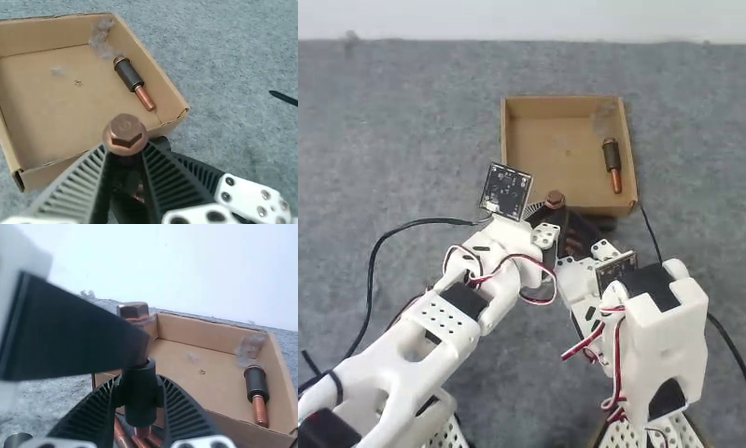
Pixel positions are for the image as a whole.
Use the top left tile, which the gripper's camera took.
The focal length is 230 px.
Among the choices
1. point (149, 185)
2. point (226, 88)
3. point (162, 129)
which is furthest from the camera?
point (226, 88)

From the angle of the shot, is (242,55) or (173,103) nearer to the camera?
(173,103)

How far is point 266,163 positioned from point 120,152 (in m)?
0.228

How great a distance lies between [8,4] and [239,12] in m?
0.447

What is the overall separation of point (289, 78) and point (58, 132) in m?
0.378

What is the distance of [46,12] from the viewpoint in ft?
1.101

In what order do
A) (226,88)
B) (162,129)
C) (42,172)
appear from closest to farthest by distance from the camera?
(42,172) → (162,129) → (226,88)

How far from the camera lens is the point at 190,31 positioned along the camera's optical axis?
1.394 feet

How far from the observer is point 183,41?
398mm

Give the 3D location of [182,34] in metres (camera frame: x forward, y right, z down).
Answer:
(0.411, 0.059, -0.136)

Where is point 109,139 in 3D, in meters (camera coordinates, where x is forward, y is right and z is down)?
(0.112, -0.019, 0.013)

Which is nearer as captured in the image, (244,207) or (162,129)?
(244,207)

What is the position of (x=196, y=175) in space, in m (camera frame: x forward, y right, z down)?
(0.130, 0.027, 0.035)

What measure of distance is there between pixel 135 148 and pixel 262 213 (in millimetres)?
76

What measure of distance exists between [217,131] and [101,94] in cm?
15.0

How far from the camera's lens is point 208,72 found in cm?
36.2

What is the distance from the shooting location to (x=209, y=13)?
486mm

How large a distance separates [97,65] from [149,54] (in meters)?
0.071

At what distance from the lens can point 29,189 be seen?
0.170m

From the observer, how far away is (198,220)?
7.0 centimetres

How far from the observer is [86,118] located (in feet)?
0.797

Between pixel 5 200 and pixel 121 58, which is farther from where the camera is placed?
pixel 121 58

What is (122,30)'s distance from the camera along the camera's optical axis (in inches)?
12.02
